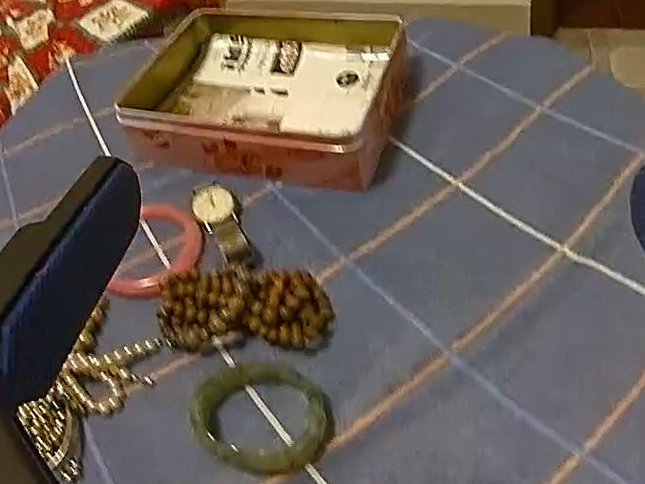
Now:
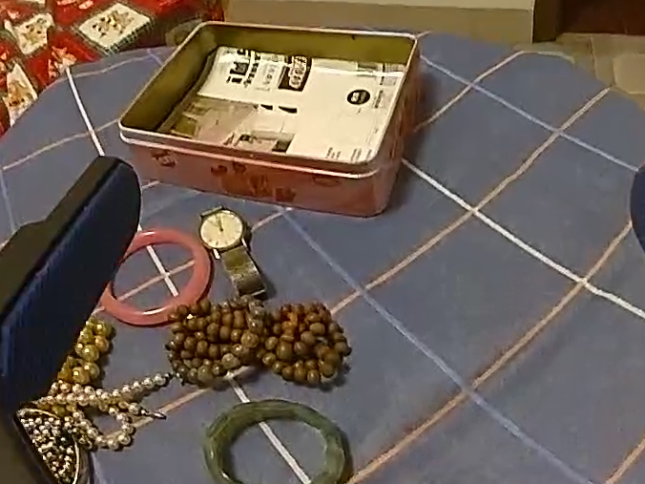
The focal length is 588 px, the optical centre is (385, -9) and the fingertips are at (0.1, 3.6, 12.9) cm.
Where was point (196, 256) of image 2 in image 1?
[187, 230]
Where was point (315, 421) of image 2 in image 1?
[299, 384]
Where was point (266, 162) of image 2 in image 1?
[255, 138]
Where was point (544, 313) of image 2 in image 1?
[525, 279]
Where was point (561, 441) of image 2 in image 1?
[542, 403]
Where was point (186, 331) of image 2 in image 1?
[176, 298]
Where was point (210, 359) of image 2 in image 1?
[198, 324]
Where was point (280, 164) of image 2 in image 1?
[268, 140]
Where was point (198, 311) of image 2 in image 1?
[188, 278]
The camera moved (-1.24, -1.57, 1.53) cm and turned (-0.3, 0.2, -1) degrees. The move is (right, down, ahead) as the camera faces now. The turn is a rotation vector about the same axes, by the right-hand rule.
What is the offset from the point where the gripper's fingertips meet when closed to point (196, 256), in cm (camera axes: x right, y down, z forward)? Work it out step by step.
Match in image 1: (187, 230)
Lens distortion: too large to triangulate
Depth by eye ≈ 32.9 cm
Right of the camera ≈ -11.9 cm
Down from the camera ≈ 16.6 cm
Offset = (right, down, depth) - fingertips = (-11.9, 16.6, 32.9) - (0.1, 3.6, 12.9) = (-12.0, 13.0, 20.0) cm
Is that point where the fingertips would close? no
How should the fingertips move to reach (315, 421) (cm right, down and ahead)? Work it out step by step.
Match in image 1: (299, 384)
Lens distortion: too large to triangulate
Depth by eye ≈ 22.3 cm
Right of the camera ≈ -3.3 cm
Down from the camera ≈ 20.4 cm
Offset = (right, down, depth) - fingertips = (-3.3, 20.4, 22.3) - (0.1, 3.6, 12.9) = (-3.4, 16.8, 9.4) cm
Is that point where the fingertips would close? no
